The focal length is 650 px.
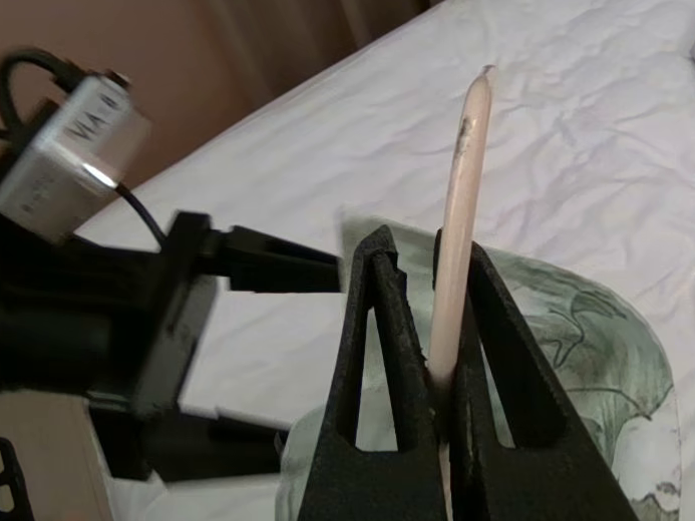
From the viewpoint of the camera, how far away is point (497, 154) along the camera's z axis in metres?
0.77

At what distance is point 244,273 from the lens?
310 millimetres

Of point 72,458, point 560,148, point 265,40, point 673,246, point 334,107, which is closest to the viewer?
point 673,246

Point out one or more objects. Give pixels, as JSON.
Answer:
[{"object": "hanger", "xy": [457, 213]}]

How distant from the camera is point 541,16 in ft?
2.92

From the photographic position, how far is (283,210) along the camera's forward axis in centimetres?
81.3

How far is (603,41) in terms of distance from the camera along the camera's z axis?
2.713 ft

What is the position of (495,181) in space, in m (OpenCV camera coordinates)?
(0.172, -0.091, 0.748)

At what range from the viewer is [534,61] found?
2.760ft

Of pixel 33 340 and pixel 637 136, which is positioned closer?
pixel 33 340

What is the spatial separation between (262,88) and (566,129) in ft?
3.81

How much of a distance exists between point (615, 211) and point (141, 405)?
56.4 cm

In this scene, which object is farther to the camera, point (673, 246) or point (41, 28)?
point (41, 28)

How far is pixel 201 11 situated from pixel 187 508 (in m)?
1.27

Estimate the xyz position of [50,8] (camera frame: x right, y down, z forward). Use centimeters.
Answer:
(-63.1, -53.6, 140.5)

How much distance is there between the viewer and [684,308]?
1.924ft

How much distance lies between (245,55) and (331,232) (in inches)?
41.95

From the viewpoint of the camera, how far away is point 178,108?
5.566ft
